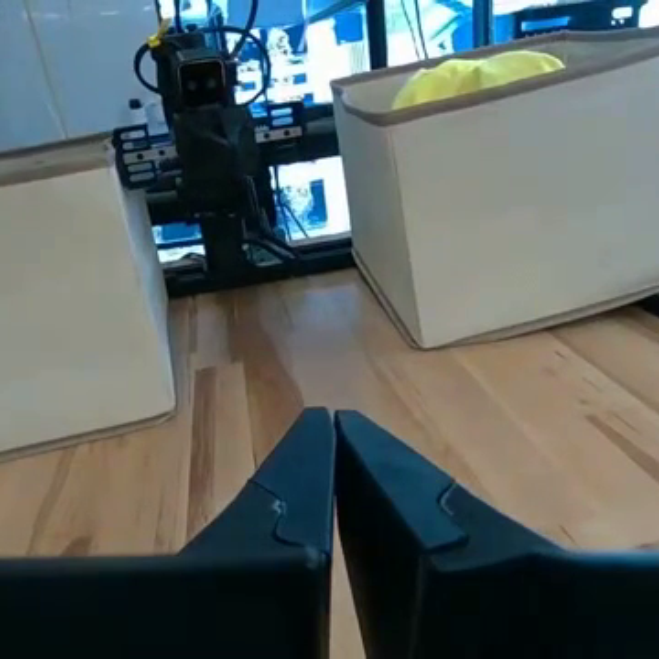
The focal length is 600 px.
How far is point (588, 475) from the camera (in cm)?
35.2
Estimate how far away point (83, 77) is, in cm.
328.6
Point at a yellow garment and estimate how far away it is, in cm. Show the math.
Location: (464, 75)
Endpoints: (399, 90), (551, 55)
Size in pixels = sqrt((551 - 399)**2 + (90 - 55)**2) = 156 px
True size ~ 13.1 cm
Depth = focal length * true size / size in pixels = 600 * 13.1 / 156 = 50.4 cm
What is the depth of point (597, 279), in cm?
52.1
